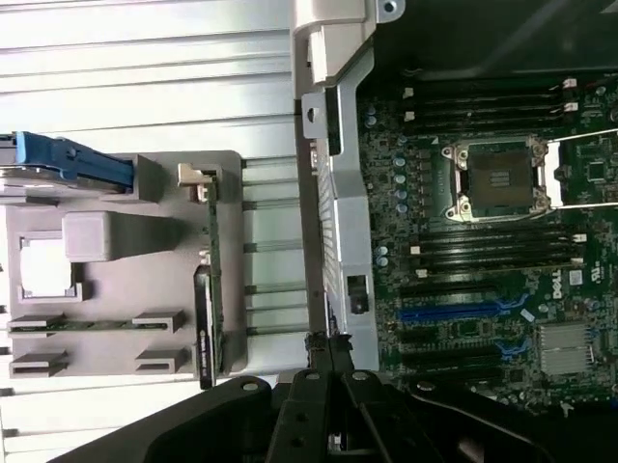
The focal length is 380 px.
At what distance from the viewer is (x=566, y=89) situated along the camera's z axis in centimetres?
32.7

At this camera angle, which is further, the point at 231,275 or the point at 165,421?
the point at 231,275

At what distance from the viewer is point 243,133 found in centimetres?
35.6

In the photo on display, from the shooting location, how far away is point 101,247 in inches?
8.33

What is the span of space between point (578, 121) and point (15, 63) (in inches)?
20.83

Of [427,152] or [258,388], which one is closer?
[258,388]

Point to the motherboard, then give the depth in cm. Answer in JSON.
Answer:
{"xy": [464, 319], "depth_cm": 34.6}

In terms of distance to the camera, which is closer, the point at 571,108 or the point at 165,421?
the point at 165,421

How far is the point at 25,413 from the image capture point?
1.195 ft

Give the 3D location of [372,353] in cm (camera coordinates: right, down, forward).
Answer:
(3.3, 6.0, 19.4)

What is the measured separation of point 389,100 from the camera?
339mm

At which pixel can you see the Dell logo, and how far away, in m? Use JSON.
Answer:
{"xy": [557, 284], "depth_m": 0.347}

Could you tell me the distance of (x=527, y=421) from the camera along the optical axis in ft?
0.279

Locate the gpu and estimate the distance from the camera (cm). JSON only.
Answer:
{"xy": [205, 327], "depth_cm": 27.9}

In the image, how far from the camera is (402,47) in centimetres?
27.3

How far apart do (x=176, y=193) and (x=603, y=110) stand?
1.311ft

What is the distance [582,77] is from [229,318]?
39.0 centimetres

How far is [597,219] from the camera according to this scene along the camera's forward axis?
346 mm

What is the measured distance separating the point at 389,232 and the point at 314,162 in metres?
0.092

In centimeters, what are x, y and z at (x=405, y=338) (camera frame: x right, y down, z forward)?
(8.8, 9.3, 34.5)
